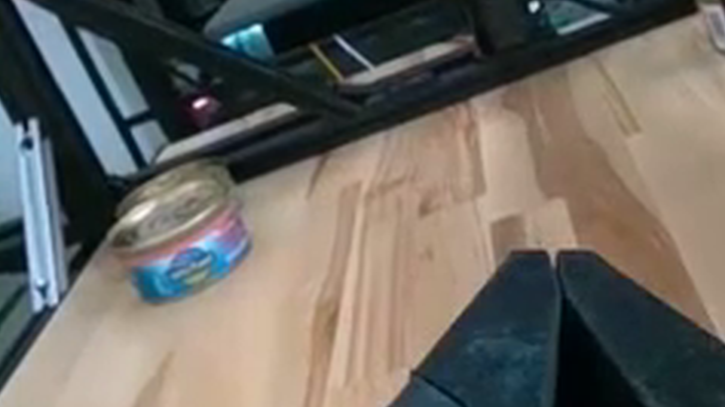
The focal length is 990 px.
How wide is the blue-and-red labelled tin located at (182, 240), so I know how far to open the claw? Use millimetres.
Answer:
76 mm.
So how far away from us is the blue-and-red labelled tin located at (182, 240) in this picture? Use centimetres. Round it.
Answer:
63 cm.
